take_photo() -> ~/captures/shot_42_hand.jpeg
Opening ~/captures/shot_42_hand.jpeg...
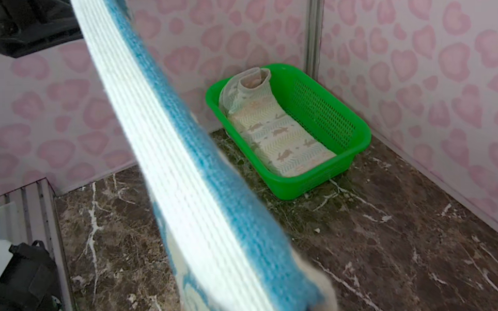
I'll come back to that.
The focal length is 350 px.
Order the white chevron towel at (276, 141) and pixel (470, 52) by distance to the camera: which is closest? pixel (470, 52)
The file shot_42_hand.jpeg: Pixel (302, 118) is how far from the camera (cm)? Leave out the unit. 90
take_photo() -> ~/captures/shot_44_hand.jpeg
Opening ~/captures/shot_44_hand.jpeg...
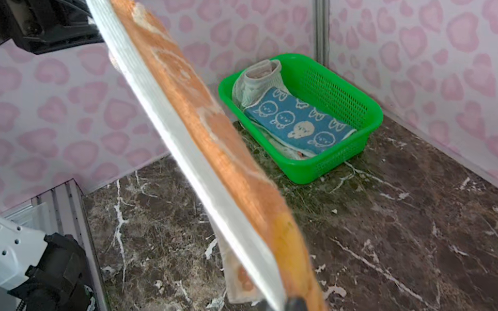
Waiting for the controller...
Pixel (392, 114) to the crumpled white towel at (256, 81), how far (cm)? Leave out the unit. 36
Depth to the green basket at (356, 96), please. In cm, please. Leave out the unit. 77
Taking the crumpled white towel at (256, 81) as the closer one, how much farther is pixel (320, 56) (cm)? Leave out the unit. 18
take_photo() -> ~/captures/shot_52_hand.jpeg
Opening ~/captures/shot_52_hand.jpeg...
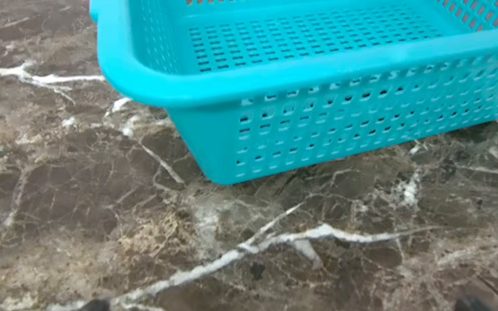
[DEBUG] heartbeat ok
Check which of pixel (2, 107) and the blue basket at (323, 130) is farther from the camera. pixel (2, 107)
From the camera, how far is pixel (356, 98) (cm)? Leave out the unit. 17
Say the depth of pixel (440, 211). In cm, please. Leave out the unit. 21
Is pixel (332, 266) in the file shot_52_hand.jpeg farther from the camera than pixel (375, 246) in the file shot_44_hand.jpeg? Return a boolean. False
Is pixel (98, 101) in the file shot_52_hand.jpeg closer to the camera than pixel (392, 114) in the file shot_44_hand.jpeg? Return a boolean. True
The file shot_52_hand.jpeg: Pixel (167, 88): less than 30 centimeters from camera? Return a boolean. True
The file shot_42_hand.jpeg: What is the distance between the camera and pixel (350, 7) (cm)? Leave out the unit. 82
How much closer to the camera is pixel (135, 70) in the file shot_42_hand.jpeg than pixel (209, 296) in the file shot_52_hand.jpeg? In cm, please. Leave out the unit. 7
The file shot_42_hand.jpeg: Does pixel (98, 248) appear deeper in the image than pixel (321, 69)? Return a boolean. False
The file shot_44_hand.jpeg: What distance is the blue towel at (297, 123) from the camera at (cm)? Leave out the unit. 81
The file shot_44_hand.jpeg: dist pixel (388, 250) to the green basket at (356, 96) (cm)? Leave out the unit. 33
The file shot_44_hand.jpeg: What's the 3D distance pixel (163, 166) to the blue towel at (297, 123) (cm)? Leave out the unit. 33
